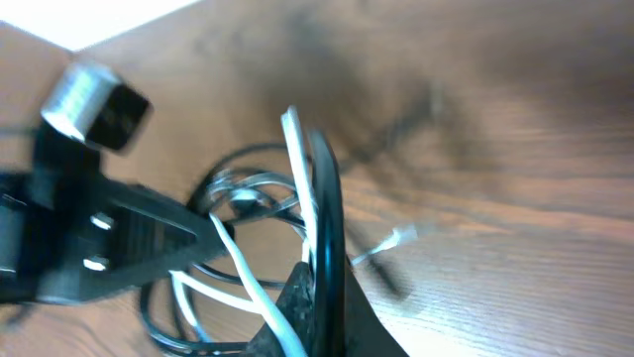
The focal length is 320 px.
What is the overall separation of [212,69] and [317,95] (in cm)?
20.8

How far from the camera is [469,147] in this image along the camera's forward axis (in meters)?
0.287

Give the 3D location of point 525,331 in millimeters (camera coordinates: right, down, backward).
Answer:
(161, 118, -243)

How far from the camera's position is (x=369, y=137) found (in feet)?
1.111

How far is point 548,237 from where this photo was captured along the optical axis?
24.6 cm

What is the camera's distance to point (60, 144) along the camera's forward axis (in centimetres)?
17.9

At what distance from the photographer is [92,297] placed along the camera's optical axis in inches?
6.31

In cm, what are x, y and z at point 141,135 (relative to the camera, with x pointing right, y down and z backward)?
(-30.8, -7.5, -57.1)

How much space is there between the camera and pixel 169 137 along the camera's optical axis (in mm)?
523

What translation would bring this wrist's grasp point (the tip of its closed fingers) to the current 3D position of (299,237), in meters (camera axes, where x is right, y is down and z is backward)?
(-0.016, 0.033, -0.266)

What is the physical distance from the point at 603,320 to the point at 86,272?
32.7 centimetres

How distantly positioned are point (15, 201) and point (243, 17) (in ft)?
1.362

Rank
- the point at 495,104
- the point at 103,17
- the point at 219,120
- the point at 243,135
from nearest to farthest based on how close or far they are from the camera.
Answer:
the point at 495,104 < the point at 243,135 < the point at 219,120 < the point at 103,17

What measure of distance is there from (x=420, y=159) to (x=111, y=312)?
1.788ft

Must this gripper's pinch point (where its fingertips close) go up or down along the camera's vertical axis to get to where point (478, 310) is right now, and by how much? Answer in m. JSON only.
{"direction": "down", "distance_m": 0.074}

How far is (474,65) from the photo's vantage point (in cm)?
29.6

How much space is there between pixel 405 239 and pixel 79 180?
25.5 centimetres

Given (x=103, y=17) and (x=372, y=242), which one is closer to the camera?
(x=372, y=242)

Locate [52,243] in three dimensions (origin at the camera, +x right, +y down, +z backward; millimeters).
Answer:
(-134, 34, -162)

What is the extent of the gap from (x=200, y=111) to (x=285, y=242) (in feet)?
0.843

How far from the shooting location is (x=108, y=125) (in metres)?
0.190

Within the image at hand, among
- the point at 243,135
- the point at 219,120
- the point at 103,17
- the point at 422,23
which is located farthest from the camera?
the point at 103,17

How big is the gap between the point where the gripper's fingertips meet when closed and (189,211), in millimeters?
113

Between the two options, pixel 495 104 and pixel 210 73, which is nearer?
pixel 495 104

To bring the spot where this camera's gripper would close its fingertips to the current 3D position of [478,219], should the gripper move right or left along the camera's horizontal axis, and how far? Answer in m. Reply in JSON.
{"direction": "right", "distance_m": 0.141}

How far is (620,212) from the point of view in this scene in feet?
0.744
